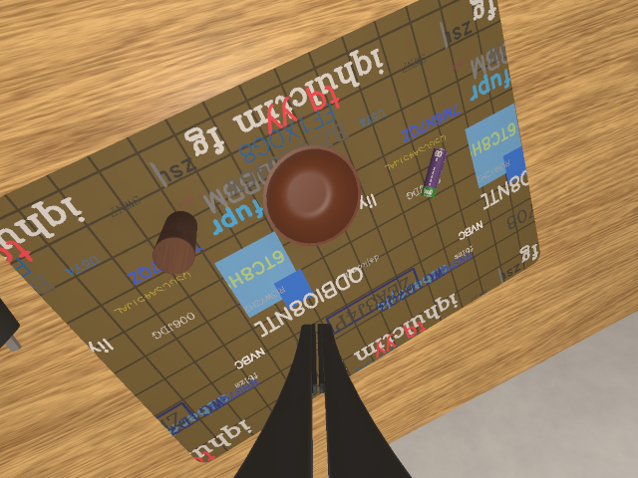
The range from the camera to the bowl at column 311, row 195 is 34.3 cm.
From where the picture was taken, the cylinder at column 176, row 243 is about 24.4 cm away.
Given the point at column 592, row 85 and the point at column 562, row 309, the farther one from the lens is the point at column 562, row 309.
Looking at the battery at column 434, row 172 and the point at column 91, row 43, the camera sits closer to the point at column 91, row 43.
